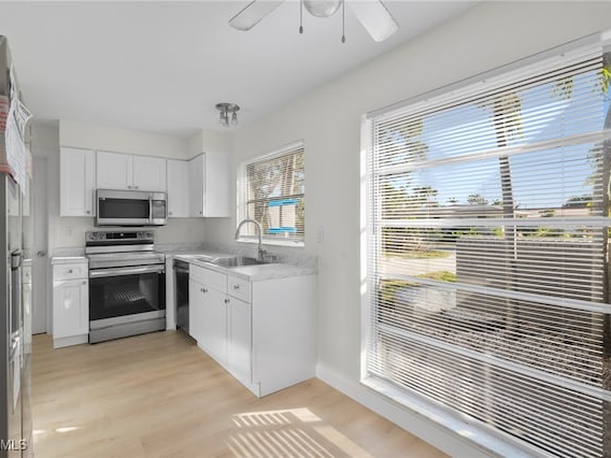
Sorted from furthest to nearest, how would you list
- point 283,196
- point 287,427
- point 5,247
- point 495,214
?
point 283,196
point 287,427
point 495,214
point 5,247

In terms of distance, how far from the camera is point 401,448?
1.95m

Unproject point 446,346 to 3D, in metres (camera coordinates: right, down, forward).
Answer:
(0.82, 0.68, 2.01)

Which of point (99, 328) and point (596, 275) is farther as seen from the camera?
point (99, 328)

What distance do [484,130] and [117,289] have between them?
3.67 meters

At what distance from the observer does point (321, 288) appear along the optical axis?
2.80m

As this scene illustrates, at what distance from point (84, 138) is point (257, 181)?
196 cm

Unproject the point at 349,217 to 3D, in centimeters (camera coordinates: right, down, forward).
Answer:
(32, -8, 254)

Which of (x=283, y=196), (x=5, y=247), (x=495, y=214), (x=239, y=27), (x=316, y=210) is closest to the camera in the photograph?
(x=5, y=247)

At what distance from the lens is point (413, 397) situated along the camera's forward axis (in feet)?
7.15

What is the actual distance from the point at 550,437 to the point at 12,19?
3.47 metres

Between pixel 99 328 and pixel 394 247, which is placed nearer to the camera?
pixel 394 247

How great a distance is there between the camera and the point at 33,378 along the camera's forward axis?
2748 mm

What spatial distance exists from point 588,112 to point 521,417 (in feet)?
4.72

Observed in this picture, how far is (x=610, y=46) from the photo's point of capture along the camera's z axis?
4.67ft

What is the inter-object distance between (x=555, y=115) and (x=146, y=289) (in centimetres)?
389

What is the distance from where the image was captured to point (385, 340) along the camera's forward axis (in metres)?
2.38

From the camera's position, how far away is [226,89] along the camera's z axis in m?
2.85

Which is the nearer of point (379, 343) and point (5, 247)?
point (5, 247)

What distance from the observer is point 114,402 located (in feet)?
7.86

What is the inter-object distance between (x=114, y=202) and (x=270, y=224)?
1.83m

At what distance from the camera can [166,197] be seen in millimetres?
4156

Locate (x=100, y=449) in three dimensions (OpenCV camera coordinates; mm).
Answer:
(-1154, 1244, 1897)
